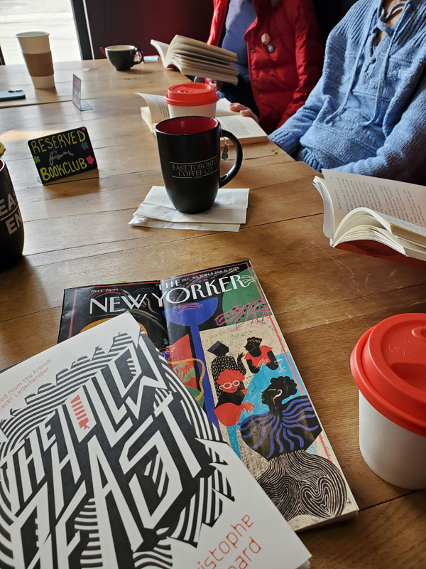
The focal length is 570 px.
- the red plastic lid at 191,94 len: 3 inches
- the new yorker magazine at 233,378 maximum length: 12 inches
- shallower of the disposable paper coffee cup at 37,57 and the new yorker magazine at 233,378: the new yorker magazine
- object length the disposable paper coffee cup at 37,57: 5 inches
